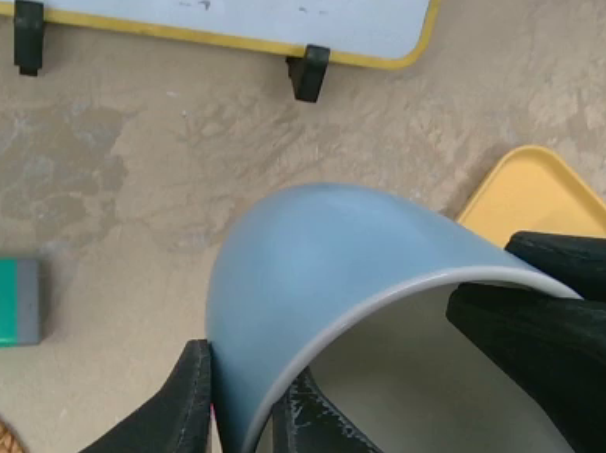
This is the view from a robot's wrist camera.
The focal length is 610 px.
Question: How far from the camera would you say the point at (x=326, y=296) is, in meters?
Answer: 0.109 meters

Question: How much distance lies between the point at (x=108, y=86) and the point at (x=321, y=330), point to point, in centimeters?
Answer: 27.3 centimeters

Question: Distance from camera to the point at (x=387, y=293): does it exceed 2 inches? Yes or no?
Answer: yes

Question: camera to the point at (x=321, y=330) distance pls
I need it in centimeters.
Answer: 10.1 centimeters

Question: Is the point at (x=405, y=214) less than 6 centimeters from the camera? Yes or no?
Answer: no

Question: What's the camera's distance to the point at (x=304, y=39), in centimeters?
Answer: 33.9 centimeters

